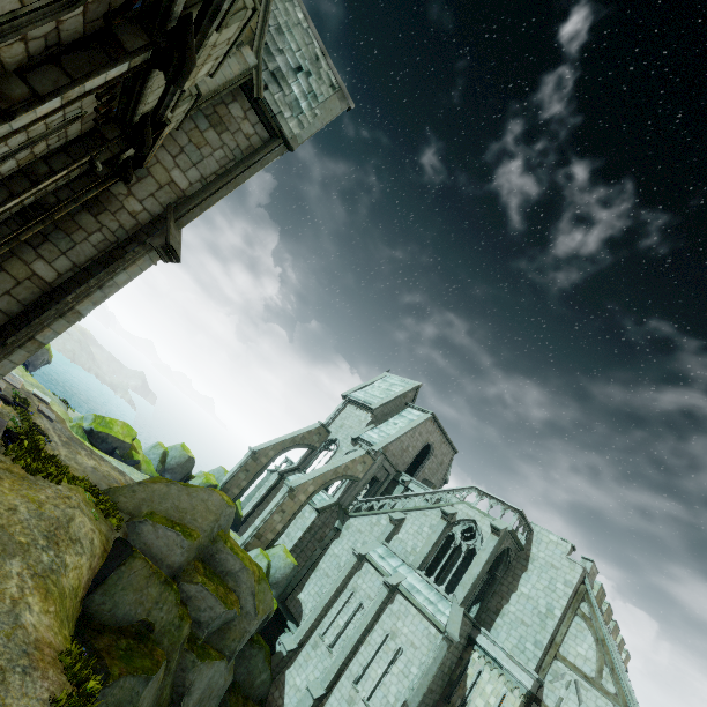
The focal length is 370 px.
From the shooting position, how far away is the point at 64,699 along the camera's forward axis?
23.7 feet

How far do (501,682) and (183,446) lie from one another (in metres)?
25.3

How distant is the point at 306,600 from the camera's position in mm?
25356

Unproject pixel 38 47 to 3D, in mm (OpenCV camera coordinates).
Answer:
(-3151, -3052, 3766)

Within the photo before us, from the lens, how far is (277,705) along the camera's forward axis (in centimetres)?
2026

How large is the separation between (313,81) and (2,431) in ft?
59.6

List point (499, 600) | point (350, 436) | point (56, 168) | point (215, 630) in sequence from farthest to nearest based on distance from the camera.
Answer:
point (350, 436) > point (499, 600) > point (215, 630) > point (56, 168)

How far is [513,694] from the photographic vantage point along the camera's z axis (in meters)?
18.4

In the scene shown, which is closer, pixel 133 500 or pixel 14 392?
pixel 133 500

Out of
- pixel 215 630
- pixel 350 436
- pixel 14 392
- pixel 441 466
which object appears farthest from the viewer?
pixel 441 466

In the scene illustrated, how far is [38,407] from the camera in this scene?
1980 cm

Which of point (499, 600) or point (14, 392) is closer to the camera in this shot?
point (14, 392)

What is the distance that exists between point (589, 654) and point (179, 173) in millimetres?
28360

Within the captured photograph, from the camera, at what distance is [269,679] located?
20.2m

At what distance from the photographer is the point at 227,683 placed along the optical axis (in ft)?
55.1

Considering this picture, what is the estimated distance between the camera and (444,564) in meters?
24.9

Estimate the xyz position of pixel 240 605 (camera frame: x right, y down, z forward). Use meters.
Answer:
(-5.36, 12.05, 17.46)

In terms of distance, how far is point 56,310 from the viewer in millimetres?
10014

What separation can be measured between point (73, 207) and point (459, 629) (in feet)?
79.7

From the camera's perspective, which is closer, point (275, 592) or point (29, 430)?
point (29, 430)

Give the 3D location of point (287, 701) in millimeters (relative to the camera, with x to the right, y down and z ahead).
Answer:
(-3675, 19322, 20217)

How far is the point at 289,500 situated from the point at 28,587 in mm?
17748

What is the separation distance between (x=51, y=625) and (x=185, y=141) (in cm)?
1365
